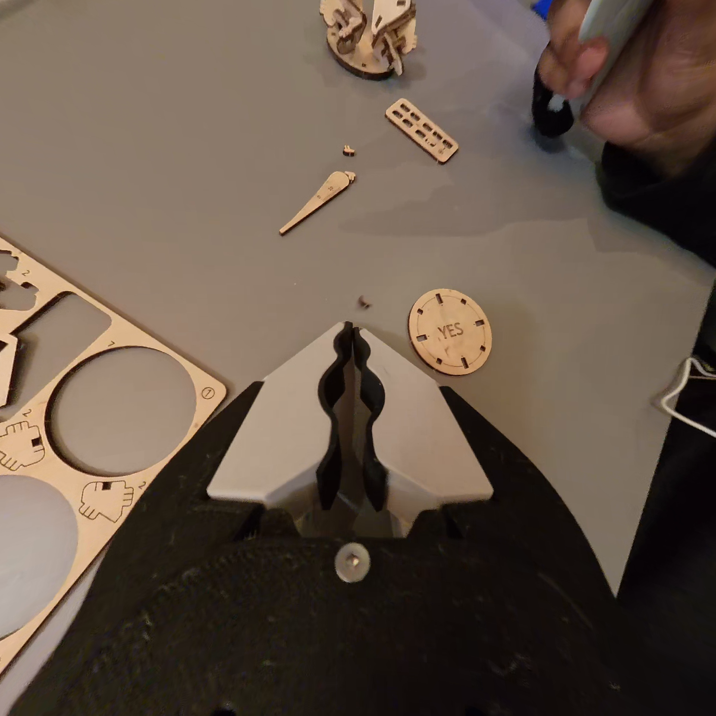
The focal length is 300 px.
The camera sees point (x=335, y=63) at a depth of 21.0 cm.
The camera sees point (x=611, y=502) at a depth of 17.3 cm.
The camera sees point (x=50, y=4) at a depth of 16.8 cm.
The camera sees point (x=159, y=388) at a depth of 13.1 cm.
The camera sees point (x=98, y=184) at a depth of 14.8 cm.
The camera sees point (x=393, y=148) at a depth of 20.3 cm.
